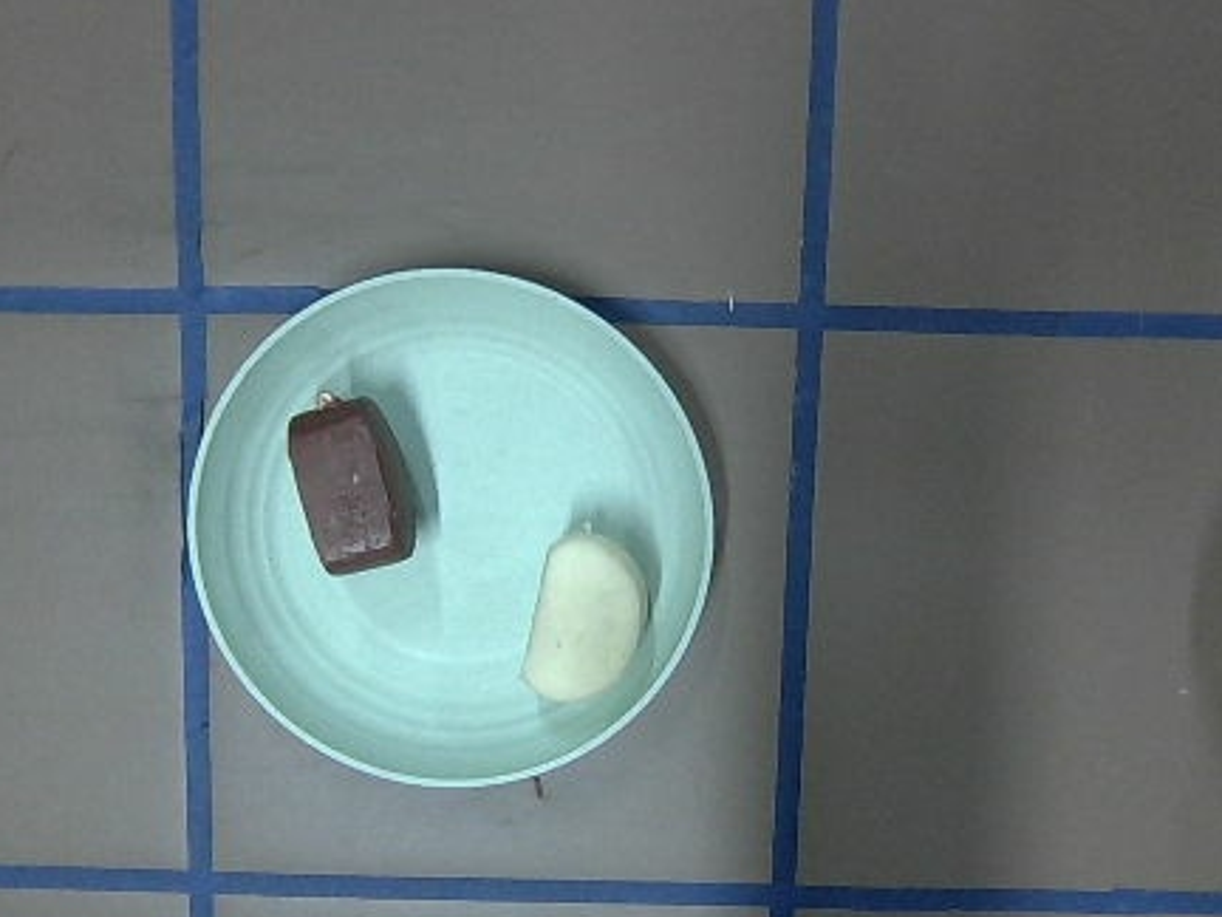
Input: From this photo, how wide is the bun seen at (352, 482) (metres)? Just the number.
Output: 0.038
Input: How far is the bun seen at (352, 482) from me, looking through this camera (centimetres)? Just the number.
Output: 47.6
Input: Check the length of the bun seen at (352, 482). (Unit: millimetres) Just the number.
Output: 64
